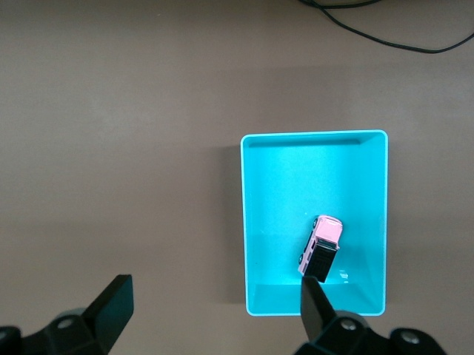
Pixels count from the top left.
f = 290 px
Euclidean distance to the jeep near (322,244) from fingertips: 38.9 centimeters
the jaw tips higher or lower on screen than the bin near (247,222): lower
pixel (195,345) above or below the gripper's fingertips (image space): below
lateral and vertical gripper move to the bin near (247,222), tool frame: 3.0 centimeters right, then 5.5 centimeters down
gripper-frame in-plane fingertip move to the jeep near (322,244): 16.4 centimeters right, then 9.8 centimeters down
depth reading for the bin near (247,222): 50.2 centimeters
